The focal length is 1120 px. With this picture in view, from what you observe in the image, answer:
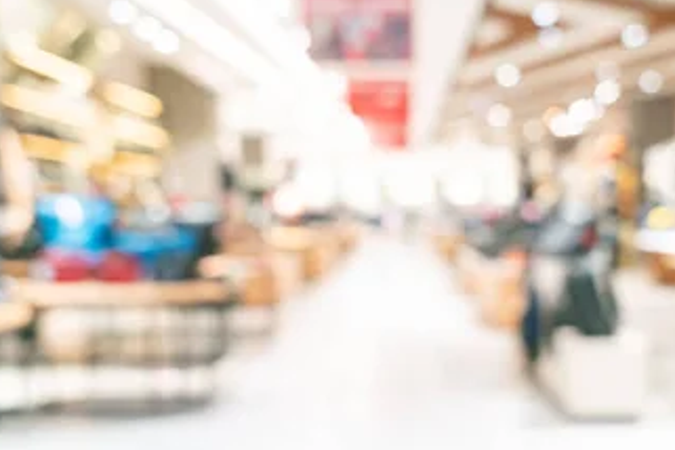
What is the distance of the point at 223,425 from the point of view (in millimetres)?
6381

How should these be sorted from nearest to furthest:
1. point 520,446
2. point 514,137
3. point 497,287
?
1. point 520,446
2. point 497,287
3. point 514,137

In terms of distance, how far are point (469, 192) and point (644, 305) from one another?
18.5m

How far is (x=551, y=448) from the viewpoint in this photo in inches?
224

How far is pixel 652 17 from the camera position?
13069mm

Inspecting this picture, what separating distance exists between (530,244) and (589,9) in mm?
5714

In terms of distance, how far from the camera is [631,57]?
55.6 ft

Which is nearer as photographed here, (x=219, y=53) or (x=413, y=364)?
(x=413, y=364)

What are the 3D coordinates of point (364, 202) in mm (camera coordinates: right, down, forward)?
(925, -741, 37460)

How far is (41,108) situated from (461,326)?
6.01 metres

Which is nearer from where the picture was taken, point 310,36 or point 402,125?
point 310,36

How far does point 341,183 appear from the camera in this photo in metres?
36.6

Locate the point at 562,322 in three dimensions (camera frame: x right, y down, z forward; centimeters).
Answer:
(141, 61, 693)

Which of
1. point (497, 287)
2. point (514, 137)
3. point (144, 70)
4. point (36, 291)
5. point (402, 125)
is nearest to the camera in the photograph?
point (36, 291)

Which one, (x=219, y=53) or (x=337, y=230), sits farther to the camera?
(x=337, y=230)

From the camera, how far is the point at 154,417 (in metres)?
6.63

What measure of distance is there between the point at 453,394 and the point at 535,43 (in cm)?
959

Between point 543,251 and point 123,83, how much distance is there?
12.5m

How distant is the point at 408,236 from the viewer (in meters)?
35.0

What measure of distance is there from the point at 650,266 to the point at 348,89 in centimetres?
681

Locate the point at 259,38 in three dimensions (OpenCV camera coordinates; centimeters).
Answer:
(-92, -222, 1343)

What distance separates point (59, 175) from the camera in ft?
47.8

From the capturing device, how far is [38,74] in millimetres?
14020
